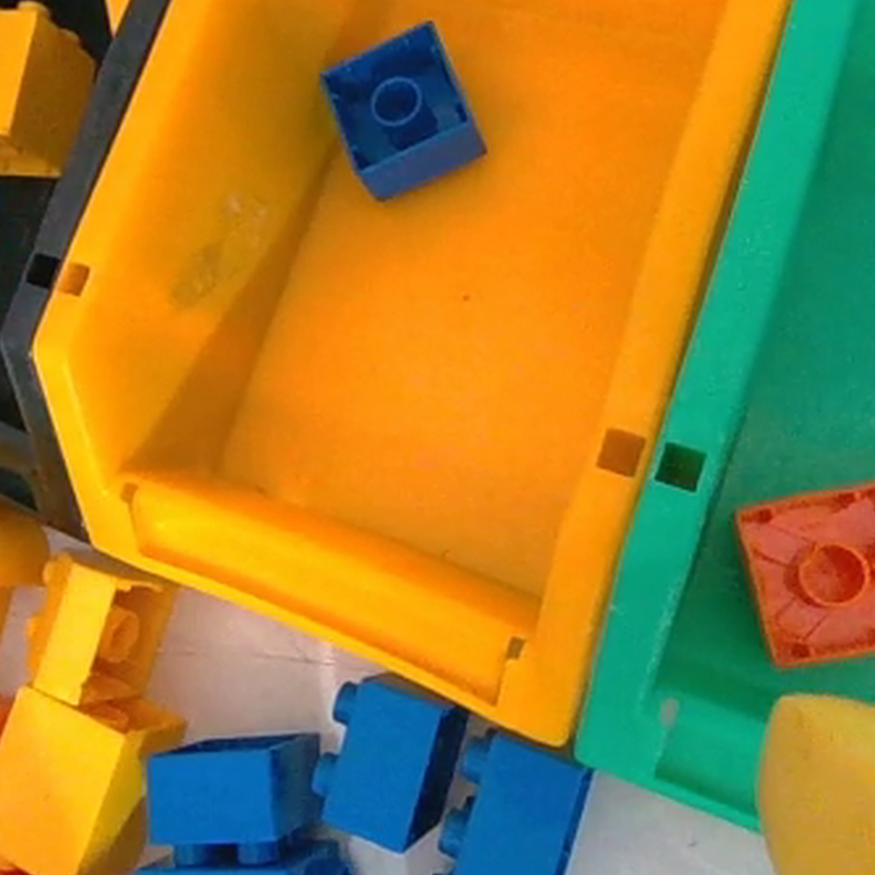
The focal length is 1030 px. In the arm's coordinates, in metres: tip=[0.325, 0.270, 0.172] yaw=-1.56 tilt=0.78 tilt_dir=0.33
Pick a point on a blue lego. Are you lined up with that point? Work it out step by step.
Blue lego: pixel (402, 108)
Going straight down, the gripper lands at: (543, 699)
Offset right in the image ≈ -0.030 m
Offset up in the image ≈ 0.144 m
Image right, in the arm's axes = (cos(yaw), sin(yaw)) = (cos(-1.56), sin(-1.56)) = (0.011, -1.000)
Image up, in the arm's axes = (-sin(yaw), cos(yaw)) = (1.000, 0.011)
Move = offset right × image right + offset up × image up = -0.030 × (0.011, -1.000) + 0.144 × (1.000, 0.011) = (0.144, 0.032) m
Target = tip + move = (0.325, 0.270) + (0.144, 0.032) = (0.469, 0.302) m
Length of the move = √(0.144² + 0.032²) = 0.148 m
Lined up (within 0.02 m)? 0.148 ≥ 0.02, so no
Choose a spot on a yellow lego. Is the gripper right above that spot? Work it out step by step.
Yellow lego: pixel (6, 85)
Going straight down, the gripper lands at: (543, 699)
Offset right in the image ≈ -0.139 m
Offset up in the image ≈ 0.164 m
Image right, in the arm's axes = (cos(yaw), sin(yaw)) = (cos(-1.56), sin(-1.56)) = (0.011, -1.000)
Image up, in the arm's axes = (-sin(yaw), cos(yaw)) = (1.000, 0.011)
Move = offset right × image right + offset up × image up = -0.139 × (0.011, -1.000) + 0.164 × (1.000, 0.011) = (0.162, 0.141) m
Target = tip + move = (0.325, 0.270) + (0.162, 0.141) = (0.487, 0.411) m
Length of the move = √(0.162² + 0.141²) = 0.215 m
Lined up (within 0.02 m)? 0.215 ≥ 0.02, so no
